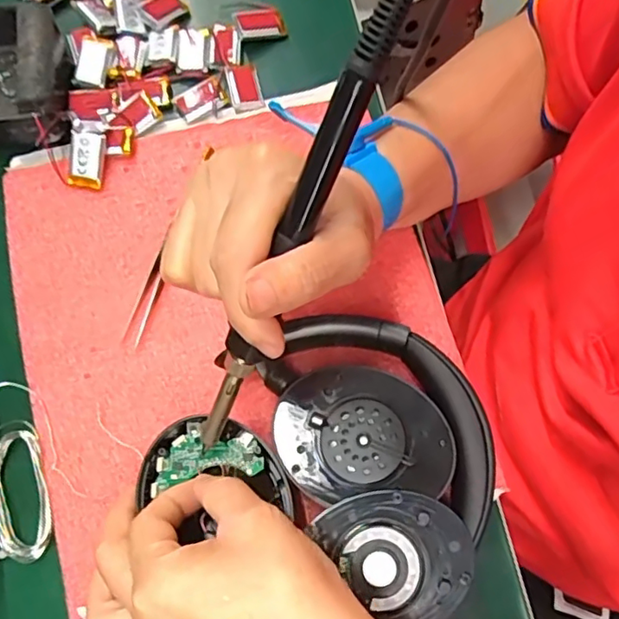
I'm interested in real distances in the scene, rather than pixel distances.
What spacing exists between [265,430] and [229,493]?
0.069 metres

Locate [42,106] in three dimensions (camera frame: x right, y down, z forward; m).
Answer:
(-0.153, -0.113, 0.371)

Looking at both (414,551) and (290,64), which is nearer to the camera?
(414,551)

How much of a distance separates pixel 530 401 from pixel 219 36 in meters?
0.308

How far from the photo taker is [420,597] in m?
0.244

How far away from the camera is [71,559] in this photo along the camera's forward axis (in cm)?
29.2

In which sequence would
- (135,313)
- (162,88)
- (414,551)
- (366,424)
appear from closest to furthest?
(414,551) < (366,424) < (135,313) < (162,88)

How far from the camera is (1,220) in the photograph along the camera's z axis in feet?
1.267

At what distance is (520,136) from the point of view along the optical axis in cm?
35.5

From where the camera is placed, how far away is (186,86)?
40.7 centimetres

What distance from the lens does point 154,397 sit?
32.2cm

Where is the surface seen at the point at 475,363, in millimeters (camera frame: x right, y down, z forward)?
(124, 41, 419)

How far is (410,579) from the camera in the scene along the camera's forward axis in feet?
0.812

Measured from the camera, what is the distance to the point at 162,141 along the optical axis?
385 millimetres

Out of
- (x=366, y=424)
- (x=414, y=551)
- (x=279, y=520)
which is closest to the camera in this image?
(x=279, y=520)

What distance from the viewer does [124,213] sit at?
367mm

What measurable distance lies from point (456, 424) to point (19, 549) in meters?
0.234

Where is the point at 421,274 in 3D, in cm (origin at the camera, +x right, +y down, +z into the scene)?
(6.5, -1.8, 33.7)

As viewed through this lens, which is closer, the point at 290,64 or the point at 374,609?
the point at 374,609

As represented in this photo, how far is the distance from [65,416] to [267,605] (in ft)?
0.578

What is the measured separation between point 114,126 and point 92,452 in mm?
201

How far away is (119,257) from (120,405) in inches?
3.52

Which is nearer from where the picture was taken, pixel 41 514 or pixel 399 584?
pixel 399 584
